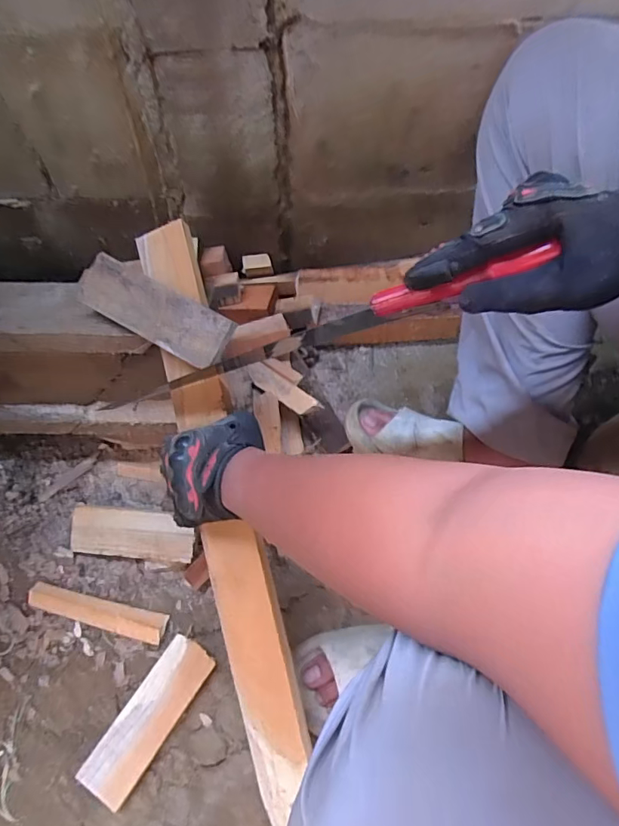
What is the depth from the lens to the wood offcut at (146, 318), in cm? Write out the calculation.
Edge pixels: (83, 272), (223, 352)
Physical size across the view: about 17.3 cm
Size in pixels = sqrt((223 - 83)^2 + (352 - 272)^2) = 161 px
Focal length: about 490 px
Distance from the camera = focal length * physical size / size in pixels = 490 * 17.3 / 161 = 52.7 cm
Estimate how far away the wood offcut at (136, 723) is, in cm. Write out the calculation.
Edge pixels: (202, 647), (94, 797)
Physical size across the view: about 21.6 cm
Size in pixels = sqrt((202 - 94)^2 + (797 - 647)^2) = 185 px
Distance from the camera = focal length * physical size / size in pixels = 490 * 21.6 / 185 = 57.2 cm
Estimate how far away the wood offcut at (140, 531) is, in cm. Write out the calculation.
Edge pixels: (71, 528), (195, 540)
Physical size across the view: about 16.4 cm
Size in pixels = sqrt((195 - 71)^2 + (540 - 528)^2) = 125 px
Distance from the camera = focal length * physical size / size in pixels = 490 * 16.4 / 125 = 64.3 cm
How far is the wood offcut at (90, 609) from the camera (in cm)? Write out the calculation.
Edge pixels: (27, 595), (164, 631)
Physical size across the view: about 18.0 cm
Size in pixels = sqrt((164 - 27)^2 + (631 - 595)^2) = 142 px
Distance from the camera = focal length * physical size / size in pixels = 490 * 18.0 / 142 = 62.1 cm
